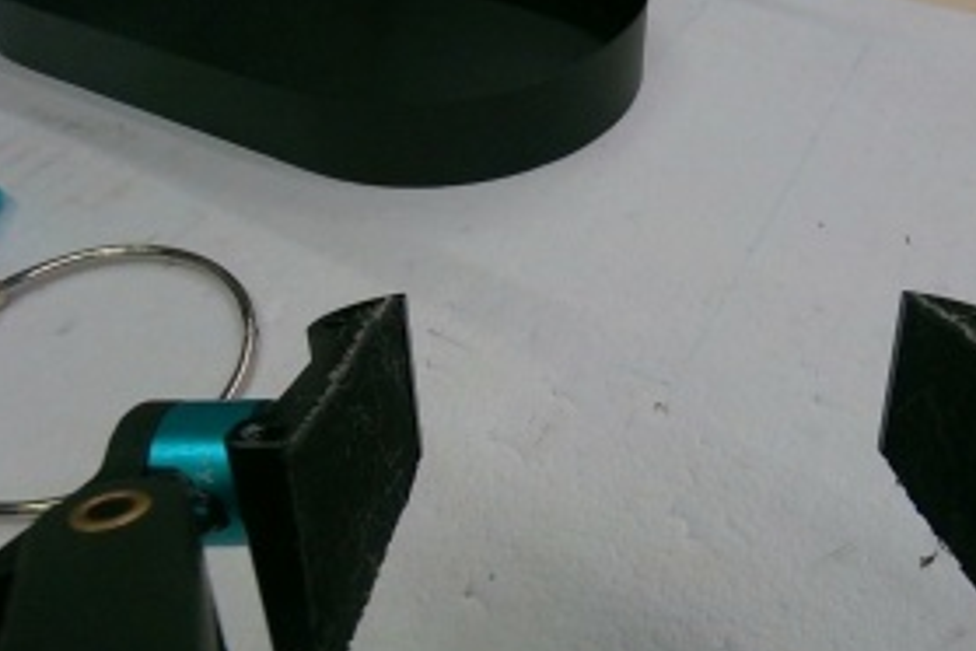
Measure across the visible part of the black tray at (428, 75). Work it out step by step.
Actual span ≈ 21.7 cm
Edge pixels: (54, 77), (638, 77)
Apparent span = 638 - 54 = 584 px
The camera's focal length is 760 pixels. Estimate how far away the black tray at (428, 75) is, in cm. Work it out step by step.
Distance = focal length * actual span / apparent span = 760 * 21.7 / 584 = 28.2 cm
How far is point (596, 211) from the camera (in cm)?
23.3
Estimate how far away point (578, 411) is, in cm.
18.5
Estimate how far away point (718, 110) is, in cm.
27.1
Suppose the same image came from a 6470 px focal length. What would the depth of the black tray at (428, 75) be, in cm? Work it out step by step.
Distance = focal length * actual span / apparent span = 6470 * 21.7 / 584 = 240.4 cm
